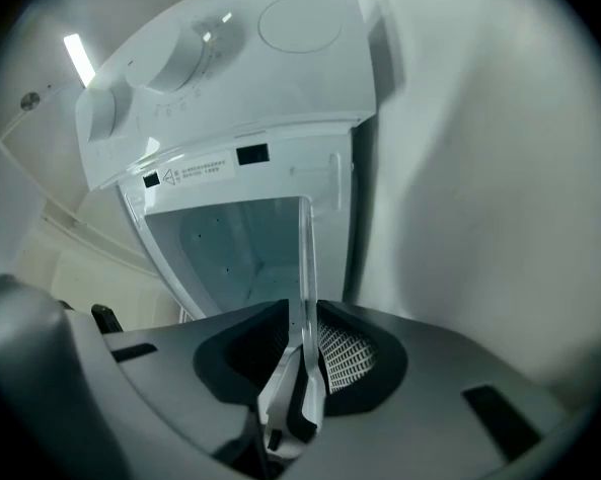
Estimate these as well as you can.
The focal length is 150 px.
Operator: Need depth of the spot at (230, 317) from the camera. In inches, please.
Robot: Roughly 3.0 in.
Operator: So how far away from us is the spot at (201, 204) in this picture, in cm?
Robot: Roughly 11.1 cm.
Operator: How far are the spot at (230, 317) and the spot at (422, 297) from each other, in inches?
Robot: Roughly 4.2 in.
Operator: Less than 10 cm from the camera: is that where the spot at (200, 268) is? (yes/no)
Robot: No.
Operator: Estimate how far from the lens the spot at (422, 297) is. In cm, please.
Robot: Roughly 6.9 cm.
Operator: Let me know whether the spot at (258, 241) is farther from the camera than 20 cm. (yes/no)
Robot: Yes.
